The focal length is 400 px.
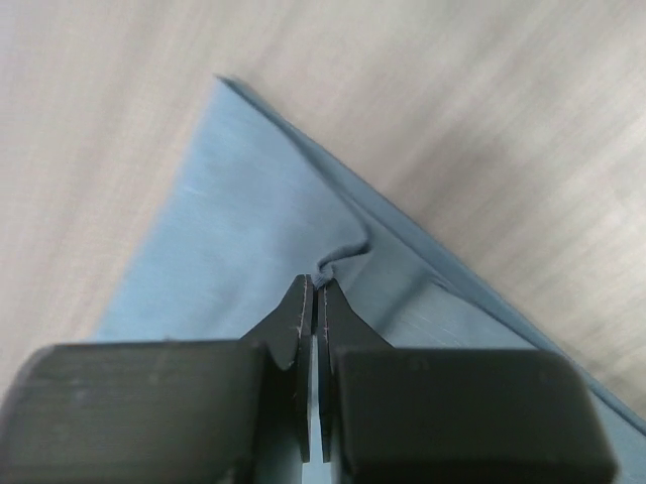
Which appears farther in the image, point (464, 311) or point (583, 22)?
point (464, 311)

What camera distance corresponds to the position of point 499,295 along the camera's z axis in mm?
149

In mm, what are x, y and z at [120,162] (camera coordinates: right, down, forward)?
(-122, -47, 235)

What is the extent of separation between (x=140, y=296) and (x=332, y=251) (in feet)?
0.465

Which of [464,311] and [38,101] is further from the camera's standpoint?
[38,101]

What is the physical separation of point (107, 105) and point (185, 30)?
0.239 feet

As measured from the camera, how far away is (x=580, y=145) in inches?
5.11

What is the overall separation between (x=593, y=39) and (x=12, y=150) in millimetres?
354

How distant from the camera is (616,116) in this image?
124mm

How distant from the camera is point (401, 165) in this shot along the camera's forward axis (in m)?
0.158

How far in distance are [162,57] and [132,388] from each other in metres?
0.217

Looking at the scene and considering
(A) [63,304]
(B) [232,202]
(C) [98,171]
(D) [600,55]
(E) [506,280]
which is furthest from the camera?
(A) [63,304]

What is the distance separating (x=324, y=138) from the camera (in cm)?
17.2

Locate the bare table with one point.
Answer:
(474, 91)

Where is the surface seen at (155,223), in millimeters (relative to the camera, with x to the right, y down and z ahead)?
(-98, -11, 230)

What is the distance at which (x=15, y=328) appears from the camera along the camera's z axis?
0.331 metres

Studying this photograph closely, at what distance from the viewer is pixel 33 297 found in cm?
30.9

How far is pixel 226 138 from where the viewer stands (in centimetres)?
19.6
